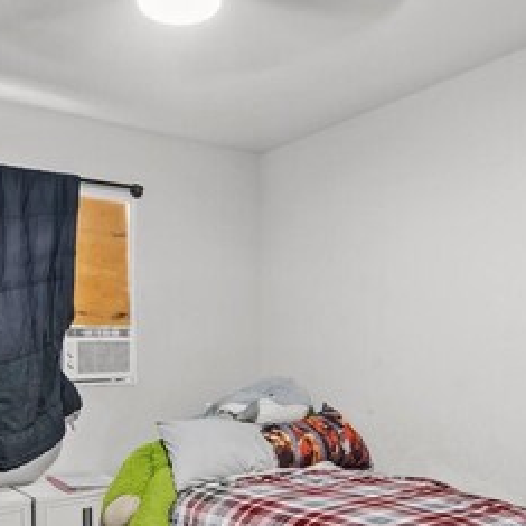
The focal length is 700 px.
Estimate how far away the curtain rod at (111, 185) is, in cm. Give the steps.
Edge pixels: (80, 177), (143, 194)
Physical size ≈ 35.6 cm
Size in the image = √((143 − 80)² + (194 − 177)²) = 65 px
Depth = focal length × physical size / size in the image = 700 × 35.6 / 65 = 383.4 cm
